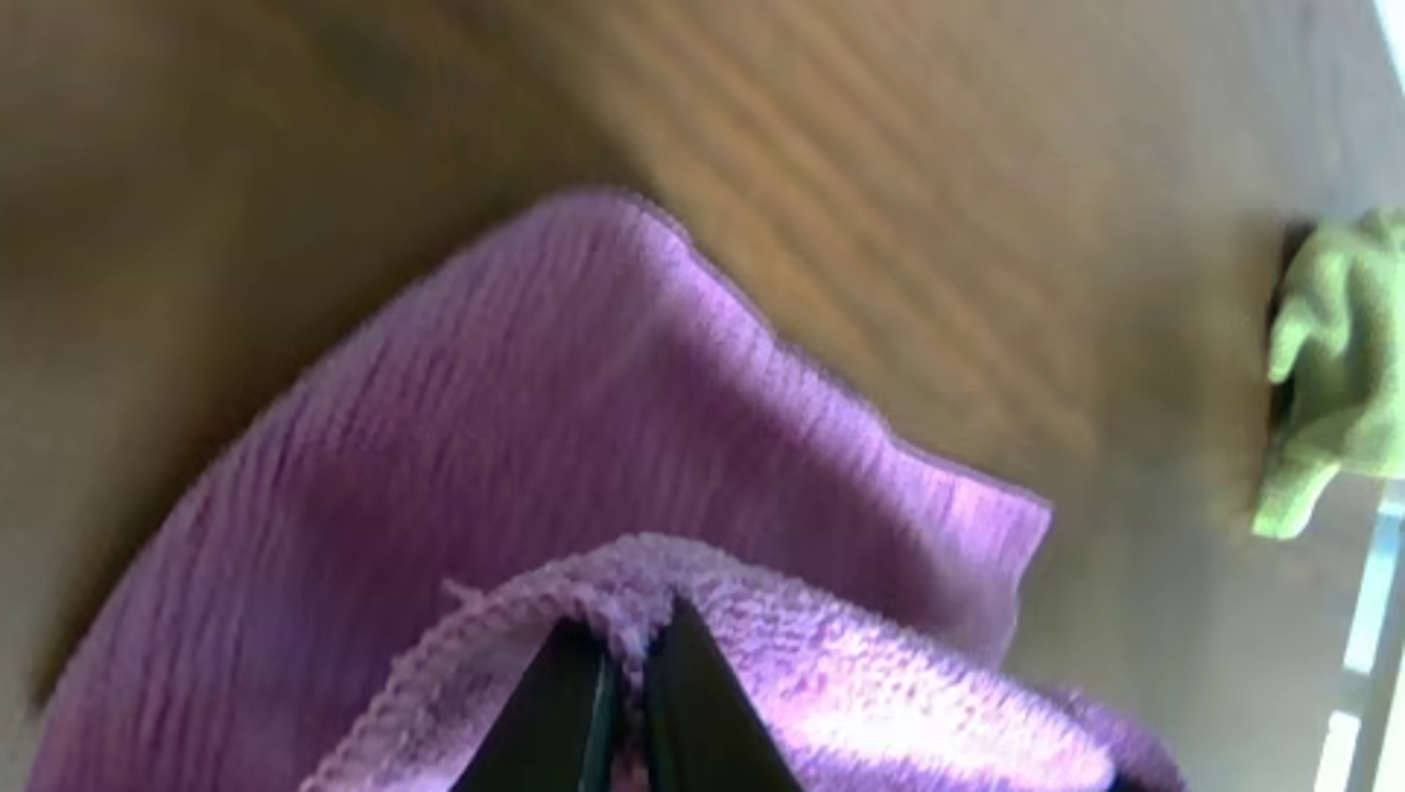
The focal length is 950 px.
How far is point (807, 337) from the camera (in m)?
0.253
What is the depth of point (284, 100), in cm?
15.5
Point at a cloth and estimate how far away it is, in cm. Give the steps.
Location: (1380, 276)
Edges: (1302, 529), (1402, 211)
Apparent span = √((1402 − 1302)² + (529 − 211)²) = 333 px
True span ≈ 18.2 cm
Depth = focal length × true span / apparent span = 950 × 18.2 / 333 = 51.9 cm
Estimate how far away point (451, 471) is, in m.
0.179
